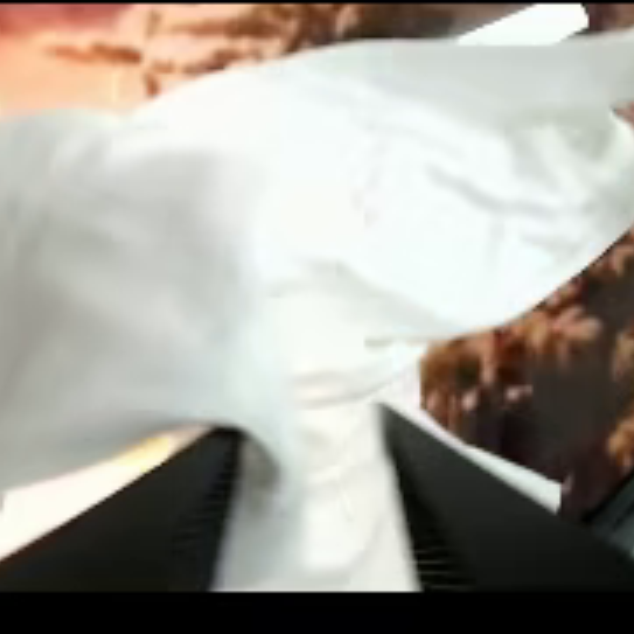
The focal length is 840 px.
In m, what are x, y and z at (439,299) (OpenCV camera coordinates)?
(0.074, -0.011, 0.511)

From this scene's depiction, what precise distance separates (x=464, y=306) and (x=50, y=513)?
27.6cm

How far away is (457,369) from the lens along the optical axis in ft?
1.704

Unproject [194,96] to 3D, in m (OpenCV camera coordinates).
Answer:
(-0.064, -0.115, 0.436)

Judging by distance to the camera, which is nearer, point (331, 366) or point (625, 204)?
point (331, 366)

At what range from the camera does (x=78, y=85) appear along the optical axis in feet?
1.340

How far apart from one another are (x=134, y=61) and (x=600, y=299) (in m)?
0.366

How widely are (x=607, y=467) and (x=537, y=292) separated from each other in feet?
0.438

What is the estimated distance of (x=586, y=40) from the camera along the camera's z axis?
0.624 meters

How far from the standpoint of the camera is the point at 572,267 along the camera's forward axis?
59.2cm

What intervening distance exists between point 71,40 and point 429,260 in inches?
9.21

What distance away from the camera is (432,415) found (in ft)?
1.650

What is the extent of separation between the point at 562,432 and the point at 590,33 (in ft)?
1.007

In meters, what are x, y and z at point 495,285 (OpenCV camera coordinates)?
(0.115, -0.020, 0.545)

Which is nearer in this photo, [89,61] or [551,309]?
[89,61]

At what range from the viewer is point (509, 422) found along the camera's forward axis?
1.769 ft

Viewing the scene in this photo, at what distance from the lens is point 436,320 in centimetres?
50.9

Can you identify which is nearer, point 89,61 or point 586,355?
point 89,61

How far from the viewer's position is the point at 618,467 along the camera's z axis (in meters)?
0.593

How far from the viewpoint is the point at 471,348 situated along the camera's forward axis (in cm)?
53.0
